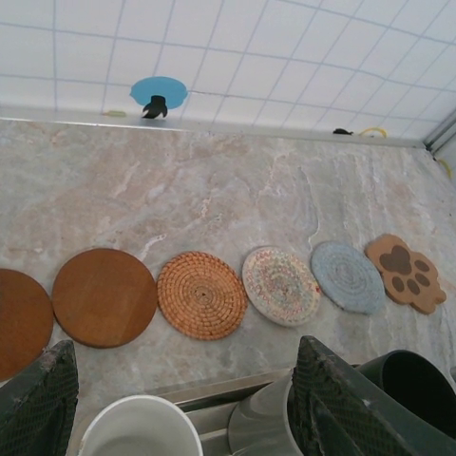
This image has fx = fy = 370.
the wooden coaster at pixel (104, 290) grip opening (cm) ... 10.6
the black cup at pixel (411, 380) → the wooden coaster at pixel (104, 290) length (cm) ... 31.3
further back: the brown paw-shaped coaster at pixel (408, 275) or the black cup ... brown paw-shaped coaster
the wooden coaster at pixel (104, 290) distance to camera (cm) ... 39.0
